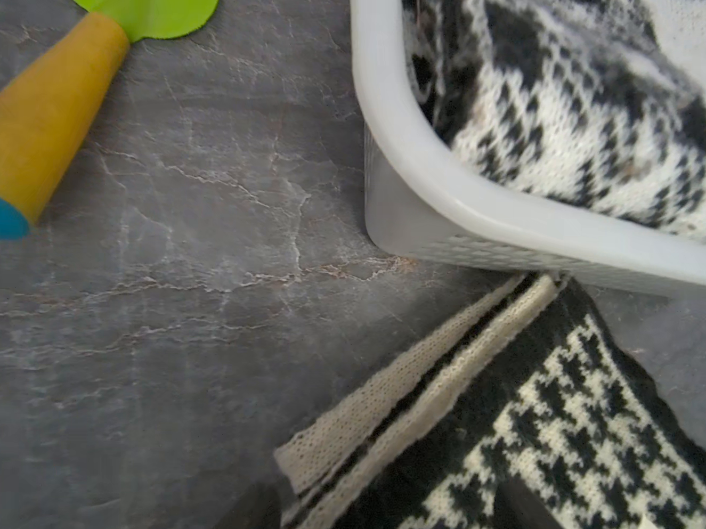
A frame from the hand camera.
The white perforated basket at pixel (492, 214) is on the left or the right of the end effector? Right, that's it.
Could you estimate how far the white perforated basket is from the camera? Somewhere near 83 millimeters.
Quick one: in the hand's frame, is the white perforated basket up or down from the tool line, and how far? 66 millimeters up relative to the gripper axis.
